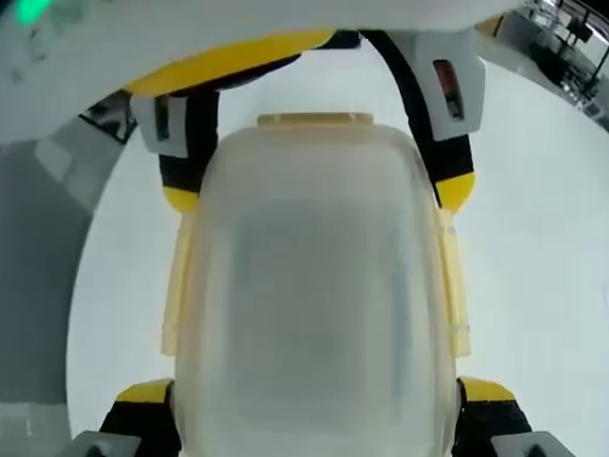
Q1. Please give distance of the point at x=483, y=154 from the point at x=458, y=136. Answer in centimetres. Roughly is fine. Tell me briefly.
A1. Measured point to point, the point at x=483, y=154 and the point at x=458, y=136 are 19 cm apart.

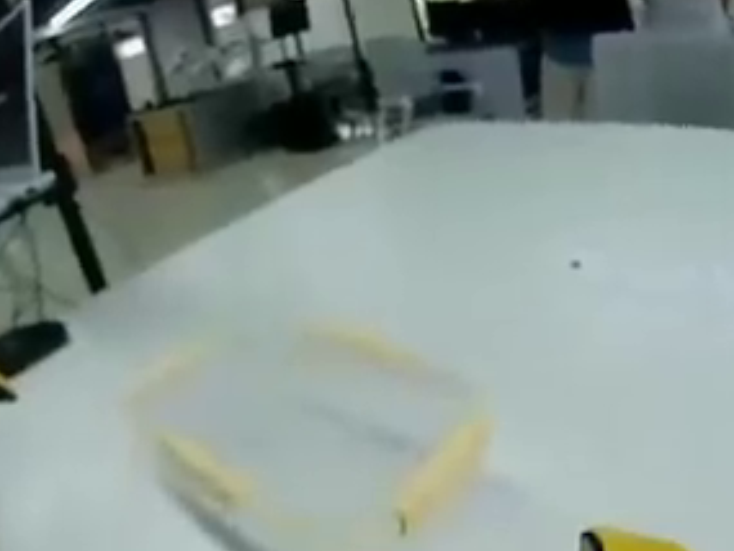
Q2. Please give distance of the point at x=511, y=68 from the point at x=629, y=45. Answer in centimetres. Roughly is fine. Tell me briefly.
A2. Measured point to point, the point at x=511, y=68 and the point at x=629, y=45 are 226 cm apart.

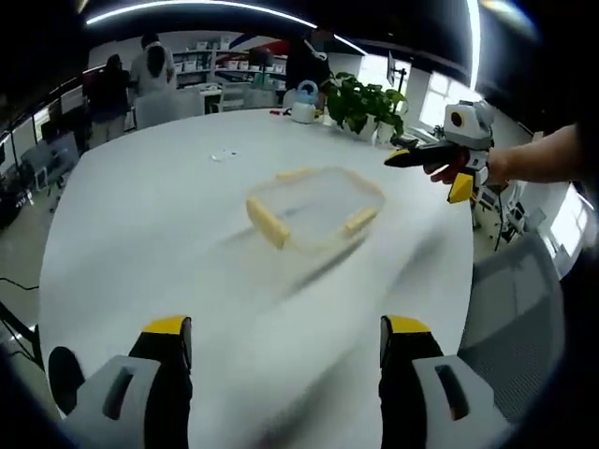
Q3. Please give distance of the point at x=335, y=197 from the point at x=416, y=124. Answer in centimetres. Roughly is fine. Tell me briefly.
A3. Measured point to point, the point at x=335, y=197 and the point at x=416, y=124 are 594 cm apart.

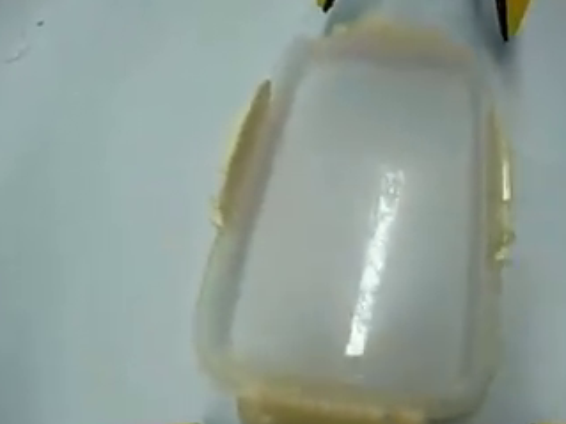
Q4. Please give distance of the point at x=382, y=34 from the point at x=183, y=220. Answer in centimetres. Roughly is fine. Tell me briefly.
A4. Measured point to point, the point at x=382, y=34 and the point at x=183, y=220 are 15 cm apart.

